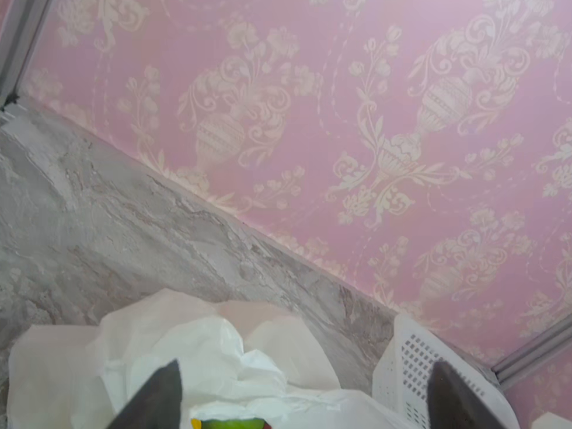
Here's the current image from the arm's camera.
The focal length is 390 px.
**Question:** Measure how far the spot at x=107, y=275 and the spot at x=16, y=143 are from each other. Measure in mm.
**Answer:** approx. 226 mm

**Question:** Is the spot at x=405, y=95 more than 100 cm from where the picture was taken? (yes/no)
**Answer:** no

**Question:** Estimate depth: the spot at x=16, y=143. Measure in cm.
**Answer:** approx. 56.2 cm

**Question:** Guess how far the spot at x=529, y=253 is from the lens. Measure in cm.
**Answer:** approx. 81.5 cm

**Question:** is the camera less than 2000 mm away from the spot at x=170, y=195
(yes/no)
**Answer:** yes

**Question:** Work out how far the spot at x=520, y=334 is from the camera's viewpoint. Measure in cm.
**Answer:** approx. 95.6 cm

